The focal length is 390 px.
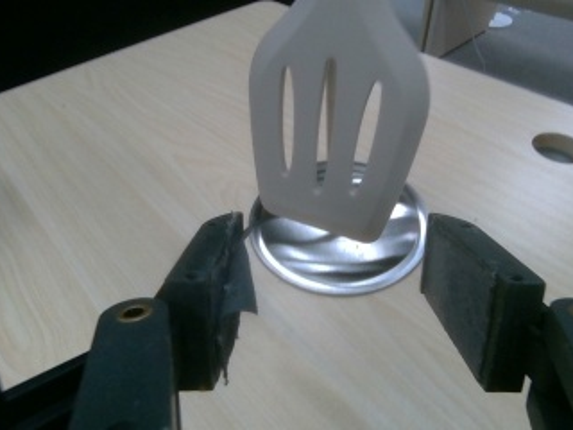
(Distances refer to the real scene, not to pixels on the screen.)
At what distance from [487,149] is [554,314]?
34.8 centimetres

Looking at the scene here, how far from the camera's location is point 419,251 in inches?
11.40

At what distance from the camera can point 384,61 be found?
0.439ft

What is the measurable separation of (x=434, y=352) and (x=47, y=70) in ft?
2.120

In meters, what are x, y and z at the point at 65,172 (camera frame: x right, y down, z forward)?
(-0.213, -0.041, 0.380)

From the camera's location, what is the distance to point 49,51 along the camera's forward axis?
58.1 centimetres

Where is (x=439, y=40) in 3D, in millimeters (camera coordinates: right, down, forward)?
(696, -794, 1738)

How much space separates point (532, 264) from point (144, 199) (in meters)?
0.319

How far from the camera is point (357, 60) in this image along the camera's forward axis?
0.451 ft

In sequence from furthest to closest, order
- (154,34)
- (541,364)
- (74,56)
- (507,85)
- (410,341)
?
1. (154,34)
2. (74,56)
3. (507,85)
4. (410,341)
5. (541,364)

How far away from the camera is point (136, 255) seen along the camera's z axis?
30.9 centimetres

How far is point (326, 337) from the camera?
25.3 centimetres

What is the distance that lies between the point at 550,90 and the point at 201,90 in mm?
1722

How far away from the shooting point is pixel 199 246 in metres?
0.084

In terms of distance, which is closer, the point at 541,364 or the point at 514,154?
the point at 541,364

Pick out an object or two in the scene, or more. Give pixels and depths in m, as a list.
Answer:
- spatula blade (341,115): 0.148 m

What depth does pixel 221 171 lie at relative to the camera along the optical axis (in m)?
0.368

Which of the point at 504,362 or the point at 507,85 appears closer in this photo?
the point at 504,362
